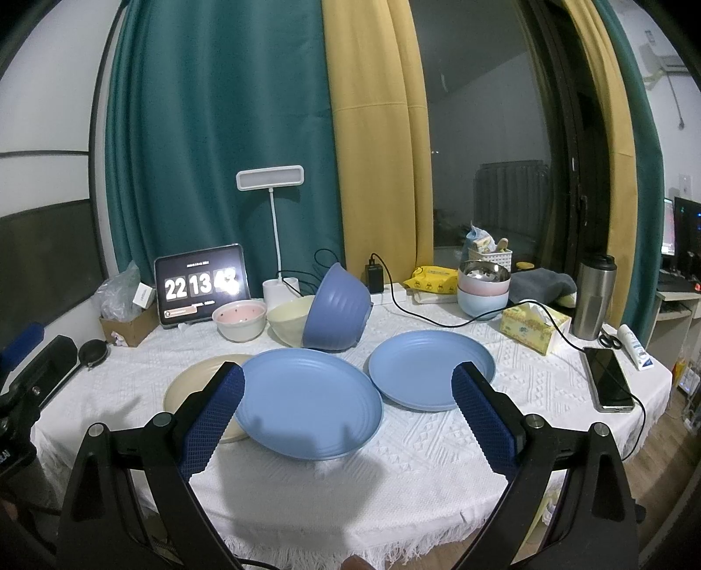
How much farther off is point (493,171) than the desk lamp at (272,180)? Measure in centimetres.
Around 48.0 centimetres
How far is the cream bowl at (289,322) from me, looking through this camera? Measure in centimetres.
Around 45.1 centimetres
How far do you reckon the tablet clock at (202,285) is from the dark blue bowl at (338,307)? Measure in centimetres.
Around 39.9 centimetres
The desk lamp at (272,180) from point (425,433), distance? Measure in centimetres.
Around 56.7 centimetres
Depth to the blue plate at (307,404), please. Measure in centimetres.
Around 32.9 centimetres
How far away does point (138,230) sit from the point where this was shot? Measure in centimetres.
Around 60.4 centimetres
